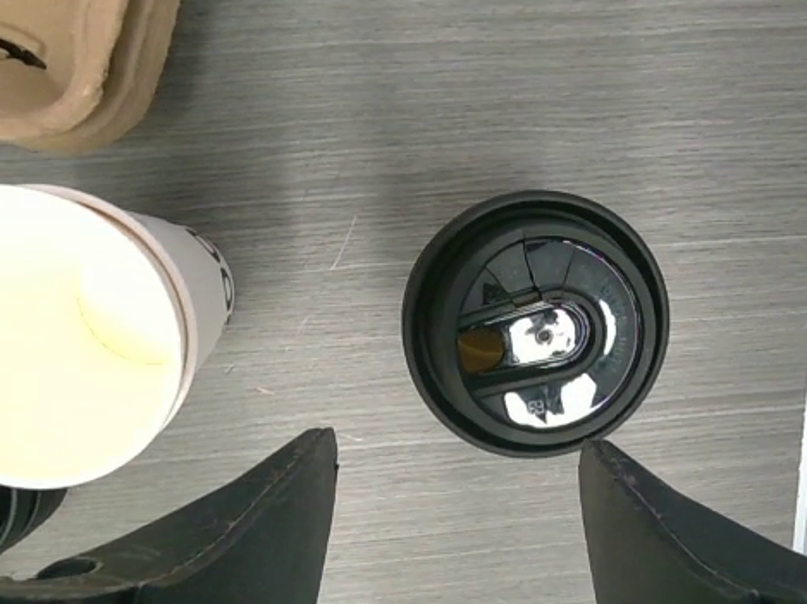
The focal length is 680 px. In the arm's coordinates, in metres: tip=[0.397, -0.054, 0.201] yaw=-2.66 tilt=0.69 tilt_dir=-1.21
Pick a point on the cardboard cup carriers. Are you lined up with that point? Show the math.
Cardboard cup carriers: pixel (43, 47)
Going straight down, the gripper lands at: (438, 387)
Gap right in the picture ≈ -0.144 m
Gap up in the picture ≈ 0.117 m
Picture right, in the arm's axes = (cos(yaw), sin(yaw)) = (cos(-2.66), sin(-2.66)) = (-0.886, -0.463)
Picture up, in the arm's axes = (-sin(yaw), cos(yaw)) = (0.463, -0.886)
Move = gap right * picture right + gap up * picture up = -0.144 * (-0.886, -0.463) + 0.117 * (0.463, -0.886) = (0.182, -0.037) m
New position = tip + move = (0.397, -0.054) + (0.182, -0.037) = (0.579, -0.091) m
Length of the move = sqrt(0.182^2 + (-0.037)^2) = 0.186 m
Lined up (within 0.02 m)? 0.186 >= 0.02, so no
